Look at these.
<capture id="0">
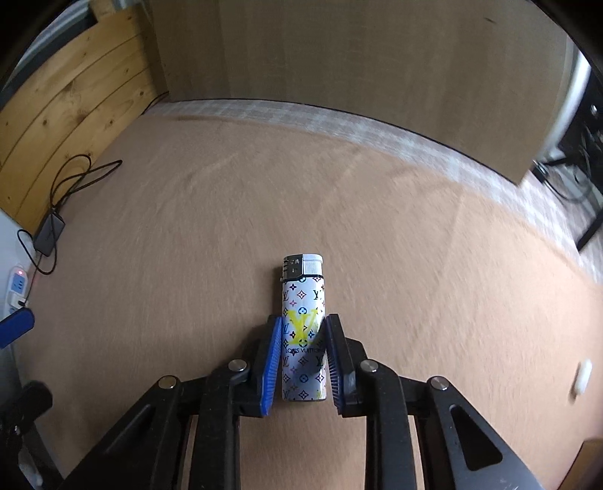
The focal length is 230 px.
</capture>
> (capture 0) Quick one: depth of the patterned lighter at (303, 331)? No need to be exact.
11 cm
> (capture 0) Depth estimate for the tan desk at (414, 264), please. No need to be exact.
14 cm
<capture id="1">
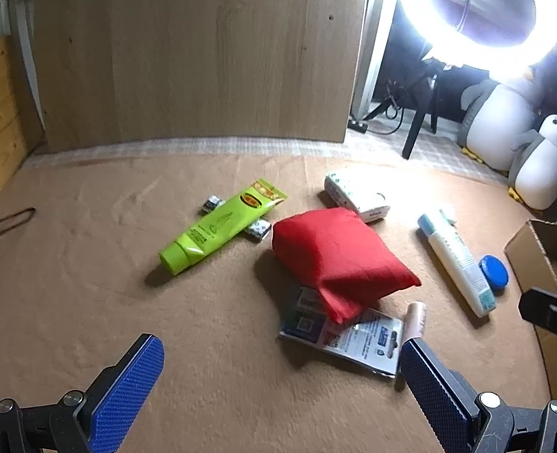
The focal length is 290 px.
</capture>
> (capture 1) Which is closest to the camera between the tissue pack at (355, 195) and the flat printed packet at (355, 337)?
the flat printed packet
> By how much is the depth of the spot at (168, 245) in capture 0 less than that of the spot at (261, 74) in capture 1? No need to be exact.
23 cm
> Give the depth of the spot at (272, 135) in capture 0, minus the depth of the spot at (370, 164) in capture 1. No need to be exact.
-22 cm
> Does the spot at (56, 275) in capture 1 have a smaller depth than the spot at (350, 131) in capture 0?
no
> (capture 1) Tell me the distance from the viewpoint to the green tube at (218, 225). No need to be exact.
29 cm
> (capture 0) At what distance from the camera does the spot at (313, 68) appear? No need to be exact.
19 cm
